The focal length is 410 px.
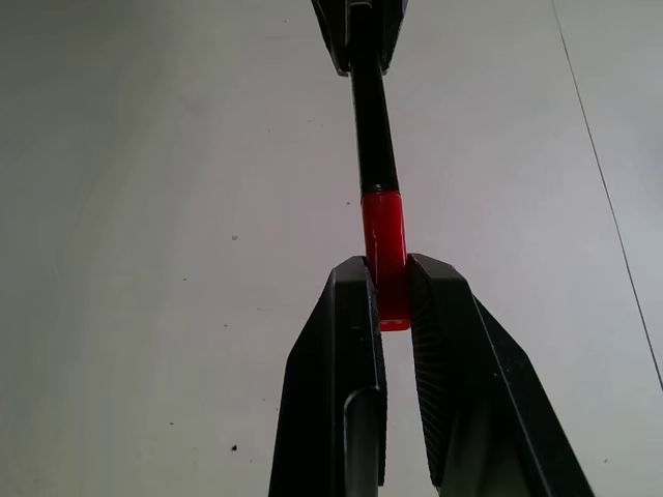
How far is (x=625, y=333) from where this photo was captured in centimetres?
21.5

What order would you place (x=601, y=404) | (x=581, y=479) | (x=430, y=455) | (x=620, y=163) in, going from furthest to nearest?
(x=620, y=163) → (x=601, y=404) → (x=430, y=455) → (x=581, y=479)

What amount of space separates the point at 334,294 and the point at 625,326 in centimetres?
21.8

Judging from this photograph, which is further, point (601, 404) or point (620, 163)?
point (620, 163)

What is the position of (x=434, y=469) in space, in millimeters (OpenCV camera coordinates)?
(19, 39, 72)

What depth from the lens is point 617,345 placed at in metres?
0.210

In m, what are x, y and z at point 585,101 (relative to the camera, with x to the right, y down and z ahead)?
(0.184, -0.104, 0.286)

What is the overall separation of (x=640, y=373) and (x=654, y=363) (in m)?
0.013

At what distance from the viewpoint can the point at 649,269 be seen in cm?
24.2

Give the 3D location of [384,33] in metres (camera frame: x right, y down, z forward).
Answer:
(0.018, -0.065, 0.123)

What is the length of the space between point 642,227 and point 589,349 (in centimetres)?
10.9

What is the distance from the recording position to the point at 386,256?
97 millimetres

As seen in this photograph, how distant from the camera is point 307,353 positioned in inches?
2.64

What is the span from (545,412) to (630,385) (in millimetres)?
192

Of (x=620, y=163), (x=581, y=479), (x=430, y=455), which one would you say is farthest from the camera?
(x=620, y=163)

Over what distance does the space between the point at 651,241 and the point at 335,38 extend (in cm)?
24.9

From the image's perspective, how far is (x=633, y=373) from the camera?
206mm

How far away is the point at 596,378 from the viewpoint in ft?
0.648

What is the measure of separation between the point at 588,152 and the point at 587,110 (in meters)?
0.032

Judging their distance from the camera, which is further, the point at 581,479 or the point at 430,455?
the point at 430,455

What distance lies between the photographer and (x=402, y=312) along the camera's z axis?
0.094 meters

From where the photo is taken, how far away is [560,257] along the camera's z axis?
224mm

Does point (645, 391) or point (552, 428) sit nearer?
point (552, 428)
